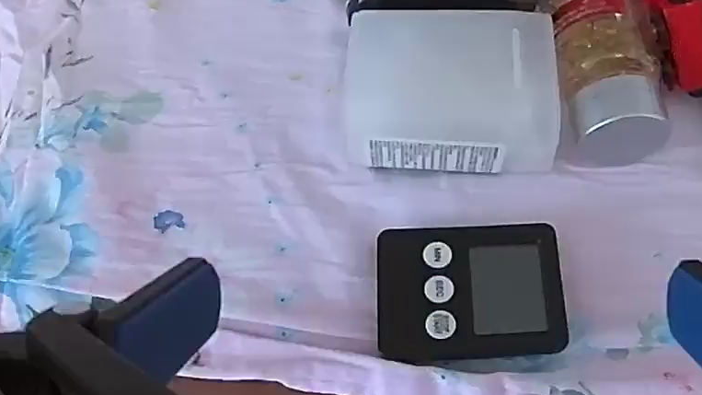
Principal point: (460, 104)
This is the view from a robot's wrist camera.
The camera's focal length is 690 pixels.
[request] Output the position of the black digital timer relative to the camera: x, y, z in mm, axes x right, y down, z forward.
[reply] (3, 69, 244)
